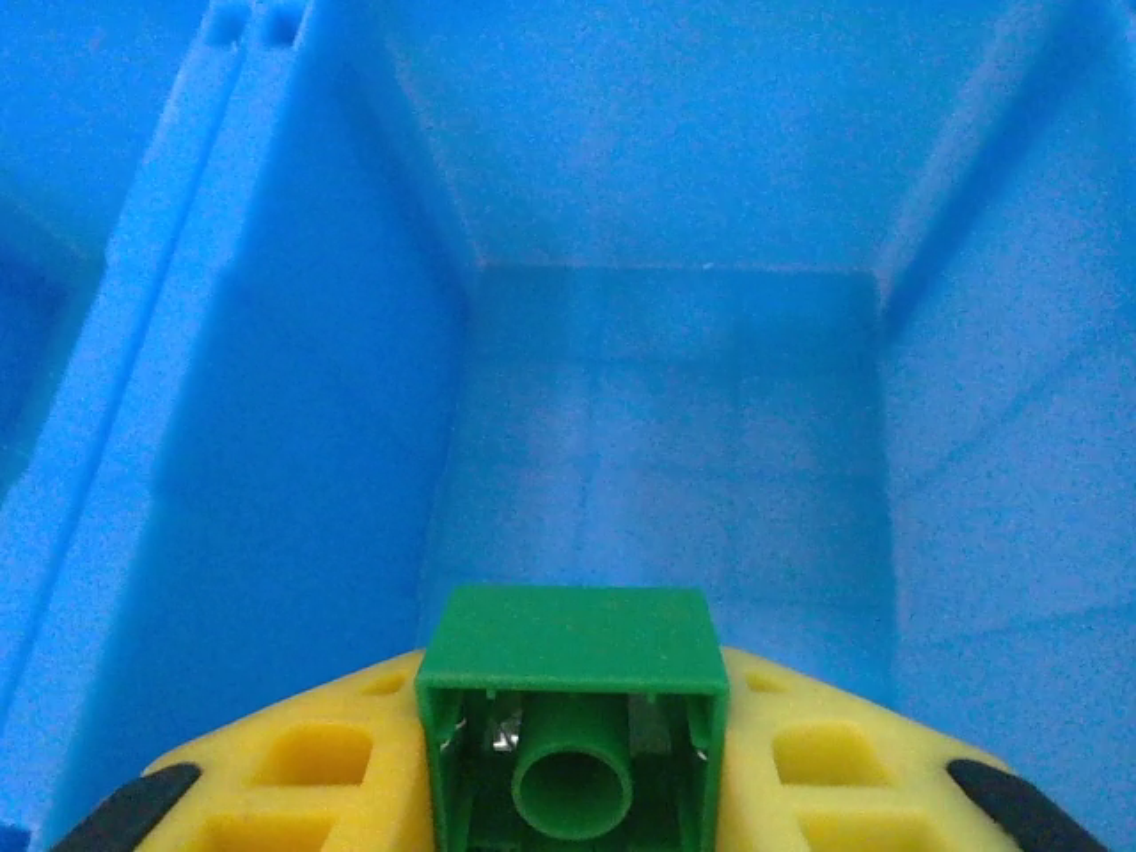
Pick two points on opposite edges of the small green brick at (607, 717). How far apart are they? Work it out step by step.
Physical span ≈ 3.0 cm
Endpoints: (421, 717), (725, 717)
Span in pixels = 725 − 421 = 304 px
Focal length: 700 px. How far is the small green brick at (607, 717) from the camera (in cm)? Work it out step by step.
Distance = focal length × physical span ÷ span in pixels = 700 × 3.0 ÷ 304 = 6.9 cm
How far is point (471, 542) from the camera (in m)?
0.20
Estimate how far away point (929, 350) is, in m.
0.17
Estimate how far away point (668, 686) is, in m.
0.07
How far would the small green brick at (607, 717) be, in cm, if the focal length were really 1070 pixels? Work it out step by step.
Distance = focal length × physical span ÷ span in pixels = 1070 × 3.0 ÷ 304 = 10.6 cm
